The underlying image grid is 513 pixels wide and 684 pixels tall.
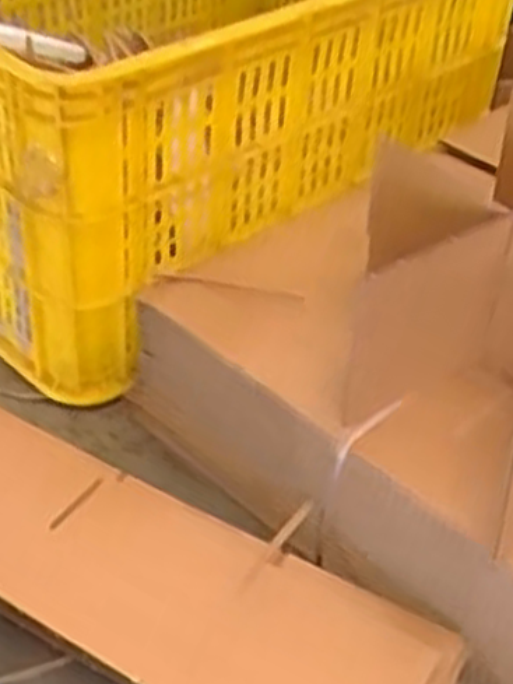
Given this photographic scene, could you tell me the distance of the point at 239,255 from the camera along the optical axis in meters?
0.902

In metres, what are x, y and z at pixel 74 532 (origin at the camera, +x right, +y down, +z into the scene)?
(-0.125, 0.131, 0.729)

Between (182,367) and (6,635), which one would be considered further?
(182,367)

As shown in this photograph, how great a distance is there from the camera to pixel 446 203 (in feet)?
2.519

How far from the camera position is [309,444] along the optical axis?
0.731m

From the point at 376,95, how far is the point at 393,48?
0.169 feet

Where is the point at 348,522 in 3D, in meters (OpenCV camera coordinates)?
(0.063, 0.123, 0.731)

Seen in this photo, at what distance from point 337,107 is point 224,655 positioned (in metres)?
0.491

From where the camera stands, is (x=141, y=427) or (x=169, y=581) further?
(x=141, y=427)

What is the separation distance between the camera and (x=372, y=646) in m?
0.667

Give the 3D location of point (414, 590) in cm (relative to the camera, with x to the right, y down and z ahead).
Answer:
(10.4, 16.4, 71.1)

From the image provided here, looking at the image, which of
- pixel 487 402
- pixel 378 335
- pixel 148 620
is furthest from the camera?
pixel 378 335

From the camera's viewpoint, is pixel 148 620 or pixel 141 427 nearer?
pixel 148 620

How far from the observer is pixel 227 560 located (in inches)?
28.26

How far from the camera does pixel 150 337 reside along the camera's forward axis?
0.842 meters

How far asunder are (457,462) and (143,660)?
0.789ft

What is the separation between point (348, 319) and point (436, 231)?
108mm

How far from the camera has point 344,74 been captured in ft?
2.979

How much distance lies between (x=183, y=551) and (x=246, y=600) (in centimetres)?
5.7

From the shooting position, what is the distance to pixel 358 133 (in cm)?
98.5

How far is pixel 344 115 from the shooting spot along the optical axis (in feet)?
3.118

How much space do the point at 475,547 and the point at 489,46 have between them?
1.812 feet

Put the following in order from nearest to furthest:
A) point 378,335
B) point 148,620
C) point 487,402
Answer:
point 148,620 → point 487,402 → point 378,335
